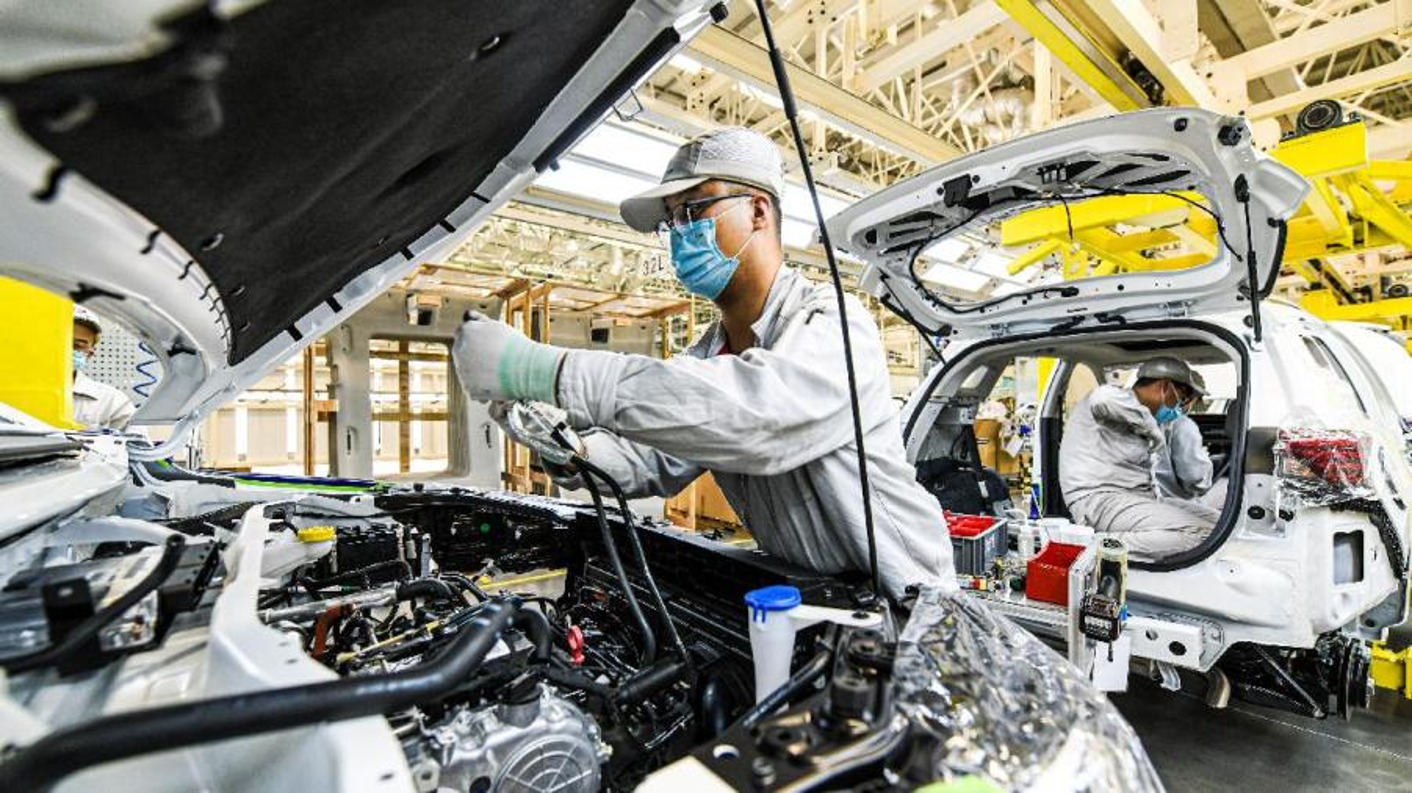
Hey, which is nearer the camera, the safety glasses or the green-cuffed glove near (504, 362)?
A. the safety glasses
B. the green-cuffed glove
B
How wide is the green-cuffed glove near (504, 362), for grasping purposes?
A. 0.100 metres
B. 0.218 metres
A
